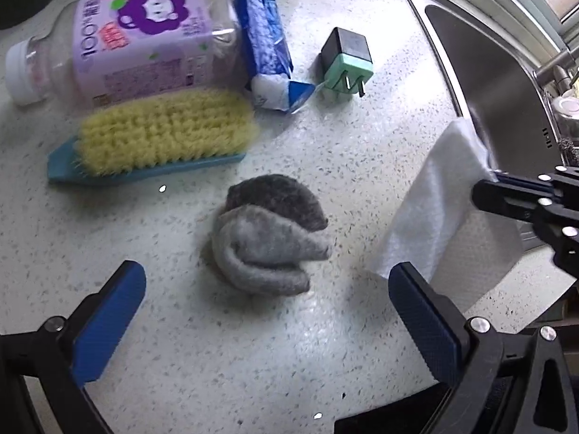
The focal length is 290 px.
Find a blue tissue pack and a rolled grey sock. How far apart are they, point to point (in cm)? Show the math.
Blue tissue pack: pixel (263, 46), depth: about 13.3 cm
Rolled grey sock: pixel (265, 234), depth: about 12.6 cm
Difference across the image: about 9.0 cm
Depth difference = 13.3 - 12.6 = 0.7 cm
Straight-line distance = sqrt(difference across the image^2 + depth difference^2) = sqrt(9.0^2 + 0.7^2) = 9.0 cm
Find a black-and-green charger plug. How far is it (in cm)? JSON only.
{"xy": [345, 60], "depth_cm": 16.6}
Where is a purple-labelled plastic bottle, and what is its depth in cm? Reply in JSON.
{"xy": [138, 42], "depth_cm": 10.6}
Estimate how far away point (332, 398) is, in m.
0.12
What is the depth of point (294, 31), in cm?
19.6
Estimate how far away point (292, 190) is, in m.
0.12
